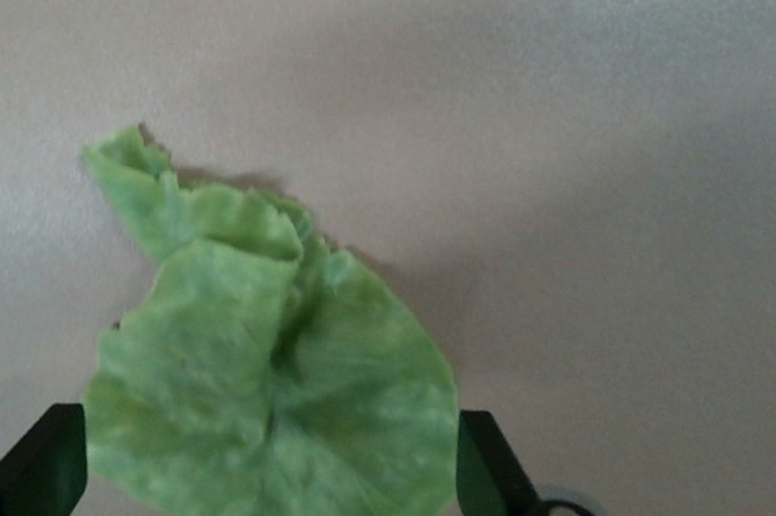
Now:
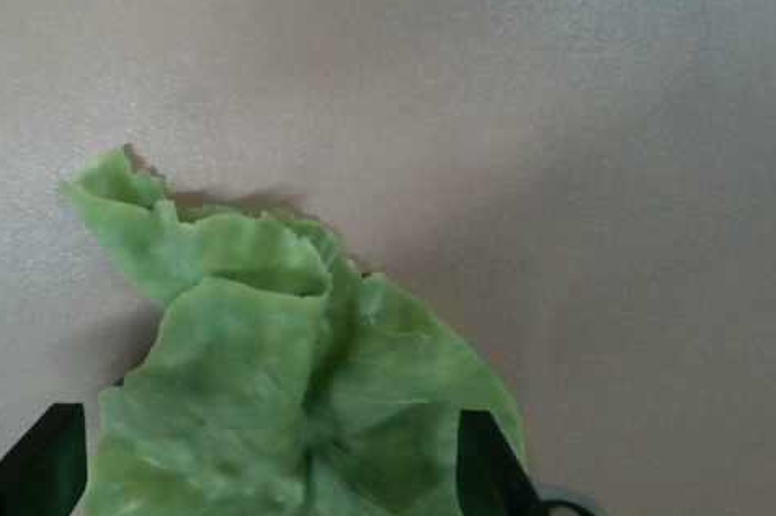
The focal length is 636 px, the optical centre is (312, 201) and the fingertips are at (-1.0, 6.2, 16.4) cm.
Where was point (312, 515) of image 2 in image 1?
[270, 453]
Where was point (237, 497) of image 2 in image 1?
[208, 432]
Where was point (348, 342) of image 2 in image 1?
[314, 306]
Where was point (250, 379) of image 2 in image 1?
[227, 329]
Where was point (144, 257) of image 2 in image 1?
[147, 218]
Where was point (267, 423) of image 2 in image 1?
[238, 368]
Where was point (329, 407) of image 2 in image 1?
[292, 360]
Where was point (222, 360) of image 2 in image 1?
[205, 310]
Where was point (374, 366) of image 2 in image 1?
[334, 328]
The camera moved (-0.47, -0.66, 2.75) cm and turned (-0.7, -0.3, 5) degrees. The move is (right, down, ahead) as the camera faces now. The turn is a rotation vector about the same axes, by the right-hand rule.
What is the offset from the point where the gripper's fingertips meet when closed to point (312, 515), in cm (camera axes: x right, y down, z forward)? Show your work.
Same point in image 1: (270, 453)
Lens distortion: small
Without the rotation = (270, 453) rotated by (0.7, 0.3, -5) degrees = (295, 447)
Parallax in y = 447 - 515 = -68 px
Pixels from centre = 447 - 201 = 246 px
Depth = (focal length × move down - pixels from centre × move ahead) / parallax = (636 × (-0.66) - 246 × 2.75) / (-68) = (-419.76 - 676.5) / (-68) = -1096.26 / (-68) = 16.1 cm
Right of the camera = (x - centre x) × depth / focal length = (312 - 312) × 16.1 / 636 = 0.0 cm
Down from the camera = (y - centre y) × depth / focal length = (515 - 201) × 16.1 / 636 = 7.9 cm
From the fingertips = (right, down, depth) - fingertips = (0.0, 7.9, 16.1) - (-1.0, 6.2, 16.4) = (1.0, 1.7, -0.3) cm
Between the fingers? no
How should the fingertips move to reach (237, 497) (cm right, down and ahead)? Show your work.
Same point in image 1: (208, 432)
Lens distortion: small
Without the rotation = (208, 432) rotated by (0.7, 0.3, -5) degrees = (232, 431)
Parallax in y = 431 - 497 = -66 px
Pixels from centre = 431 - 201 = 230 px
Depth = (focal length × move down - pixels from centre × move ahead) / parallax = (636 × (-0.66) - 230 × 2.75) / (-66) = (-419.76 - 632.5) / (-66) = -1052.26 / (-66) = 15.9 cm
Right of the camera = (x - centre x) × depth / focal length = (237 - 312) × 15.9 / 636 = -1.9 cm
Down from the camera = (y - centre y) × depth / focal length = (497 - 201) × 15.9 / 636 = 7.4 cm
From the fingertips = (right, down, depth) - fingertips = (-1.9, 7.4, 15.9) - (-1.0, 6.2, 16.4) = (-0.9, 1.2, -0.5) cm
Between the fingers? maybe
